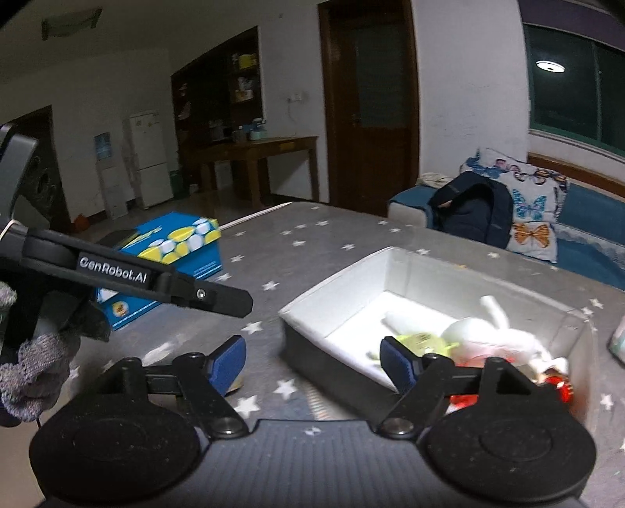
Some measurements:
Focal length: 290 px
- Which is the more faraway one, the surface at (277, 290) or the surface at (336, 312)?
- the surface at (277, 290)
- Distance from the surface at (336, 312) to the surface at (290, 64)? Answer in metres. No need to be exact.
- 2.8 metres
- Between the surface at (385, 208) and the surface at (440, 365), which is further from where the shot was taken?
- the surface at (385, 208)
